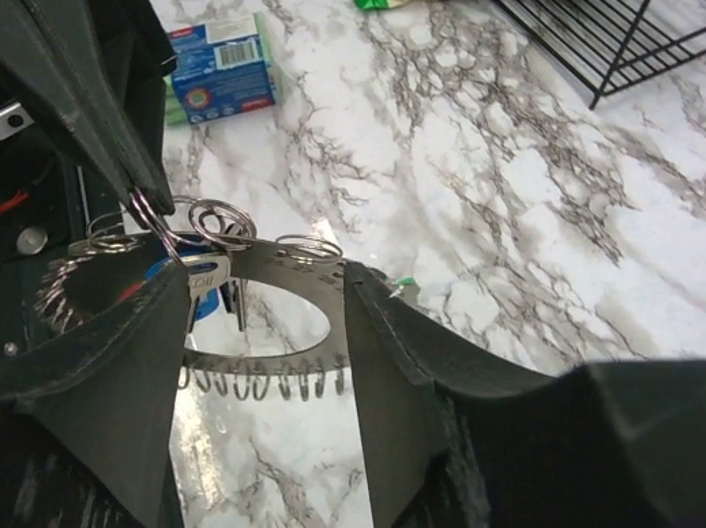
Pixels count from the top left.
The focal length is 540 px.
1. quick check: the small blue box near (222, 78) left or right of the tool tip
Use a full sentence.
For alignment with the small blue box near (222, 78), the direction of travel is left.
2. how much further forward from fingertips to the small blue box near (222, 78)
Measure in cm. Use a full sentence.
The remaining forward travel before the fingers are even with the small blue box near (222, 78) is 33.5 cm.
